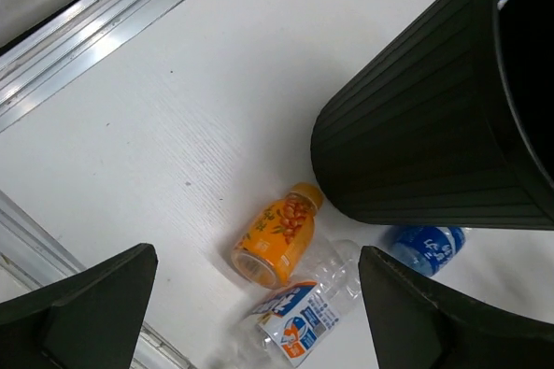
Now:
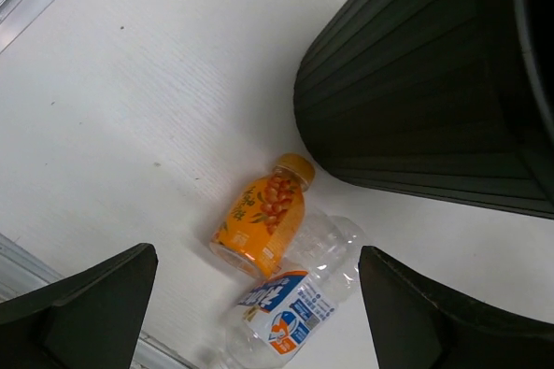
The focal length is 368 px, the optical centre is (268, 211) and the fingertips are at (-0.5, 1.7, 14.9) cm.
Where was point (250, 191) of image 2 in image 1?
[270, 208]
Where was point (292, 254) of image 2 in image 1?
[301, 271]
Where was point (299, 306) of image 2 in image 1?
[308, 313]
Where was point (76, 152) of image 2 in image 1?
[120, 166]
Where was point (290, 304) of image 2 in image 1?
[300, 310]
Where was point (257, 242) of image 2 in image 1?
[276, 250]
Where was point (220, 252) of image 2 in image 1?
[239, 262]
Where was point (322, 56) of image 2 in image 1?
[337, 115]
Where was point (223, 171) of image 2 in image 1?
[244, 194]
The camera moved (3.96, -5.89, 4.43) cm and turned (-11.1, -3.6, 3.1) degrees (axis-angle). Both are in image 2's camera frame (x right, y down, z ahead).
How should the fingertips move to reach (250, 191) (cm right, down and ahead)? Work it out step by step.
Match in image 1: (270, 208)
Lens distortion: small
Corrected for the turn = (270, 208) rotated by (11.1, 3.6, -3.1) degrees = (291, 135)
Parallax in y = 135 - 191 = -56 px
Pixels from centre = 135 - 211 = -76 px
Depth = (focal length × move down - pixels from centre × move ahead) / parallax = (368 × (-5.89) - (-76) × 4.43) / (-56) = (-2167.52 - (-336.68)) / (-56) = -1830.84 / (-56) = 32.7 cm
Right of the camera = (x - centre x) × depth / focal length = (250 - 268) × 32.7 / 368 = -1.6 cm
Down from the camera = (y - centre y) × depth / focal length = (191 - 211) × 32.7 / 368 = -1.8 cm
Offset = (right, down, depth) - fingertips = (-1.6, -1.8, 32.7) - (-0.5, 1.7, 14.9) = (-1.1, -3.5, 17.8) cm
Would the fingertips close on that exact spot? no
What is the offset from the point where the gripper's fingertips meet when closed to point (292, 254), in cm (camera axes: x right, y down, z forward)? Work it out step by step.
Match in image 1: (301, 271)
Lens distortion: small
Corrected for the turn = (301, 271) rotated by (11.1, 3.6, -3.1) degrees = (325, 197)
Parallax in y = 197 - 254 = -57 px
Pixels from centre = 197 - 211 = -14 px
Depth = (focal length × move down - pixels from centre × move ahead) / parallax = (368 × (-5.89) - (-14) × 4.43) / (-57) = (-2167.52 - (-62.02)) / (-57) = -2105.5 / (-57) = 36.9 cm
Right of the camera = (x - centre x) × depth / focal length = (292 - 268) × 36.9 / 368 = 2.4 cm
Down from the camera = (y - centre y) × depth / focal length = (254 - 211) × 36.9 / 368 = 4.3 cm
Offset = (right, down, depth) - fingertips = (2.4, 4.3, 36.9) - (-0.5, 1.7, 14.9) = (2.9, 2.6, 22.0) cm
Would the fingertips close on that exact spot? no
